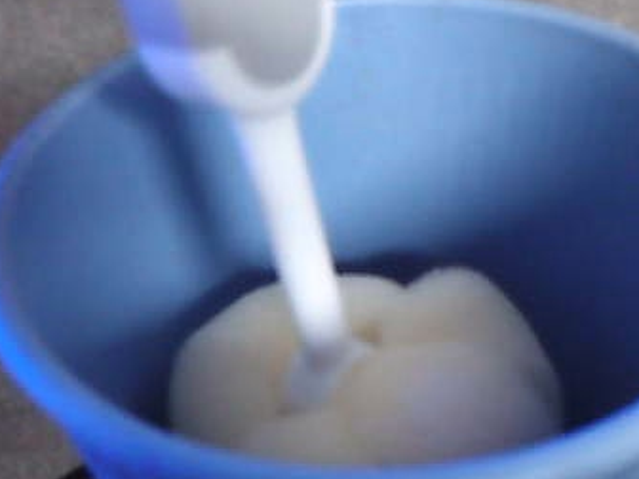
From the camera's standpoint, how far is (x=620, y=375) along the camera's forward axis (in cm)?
10.9

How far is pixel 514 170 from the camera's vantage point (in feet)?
0.377

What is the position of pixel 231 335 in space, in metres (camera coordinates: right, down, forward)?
(-0.012, 0.013, 0.115)

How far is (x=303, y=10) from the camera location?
87mm

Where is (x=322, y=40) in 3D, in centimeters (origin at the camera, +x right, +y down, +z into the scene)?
(0.0, -2.1, 9.1)

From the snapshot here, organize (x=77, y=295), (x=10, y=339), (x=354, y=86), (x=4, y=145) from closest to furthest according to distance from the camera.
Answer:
(x=10, y=339)
(x=77, y=295)
(x=354, y=86)
(x=4, y=145)

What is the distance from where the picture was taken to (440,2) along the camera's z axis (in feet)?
0.348

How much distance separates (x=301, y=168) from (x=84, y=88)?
2.5cm

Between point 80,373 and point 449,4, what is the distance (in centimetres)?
6.1

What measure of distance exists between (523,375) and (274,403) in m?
0.034

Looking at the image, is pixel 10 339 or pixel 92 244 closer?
pixel 10 339

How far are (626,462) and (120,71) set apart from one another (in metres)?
0.068

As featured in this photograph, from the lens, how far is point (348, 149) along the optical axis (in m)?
0.119

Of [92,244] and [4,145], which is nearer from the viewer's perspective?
[92,244]

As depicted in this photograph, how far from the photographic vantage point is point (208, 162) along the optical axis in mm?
112

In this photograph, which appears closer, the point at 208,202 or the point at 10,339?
the point at 10,339

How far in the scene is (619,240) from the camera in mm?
106

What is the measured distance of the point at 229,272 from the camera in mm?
122

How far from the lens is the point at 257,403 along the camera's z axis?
0.109 meters

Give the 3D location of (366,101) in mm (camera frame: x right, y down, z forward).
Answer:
(6, -18, 115)

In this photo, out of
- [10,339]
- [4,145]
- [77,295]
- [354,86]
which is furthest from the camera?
[4,145]

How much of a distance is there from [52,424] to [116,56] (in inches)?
3.92

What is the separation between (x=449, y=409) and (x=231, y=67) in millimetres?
48
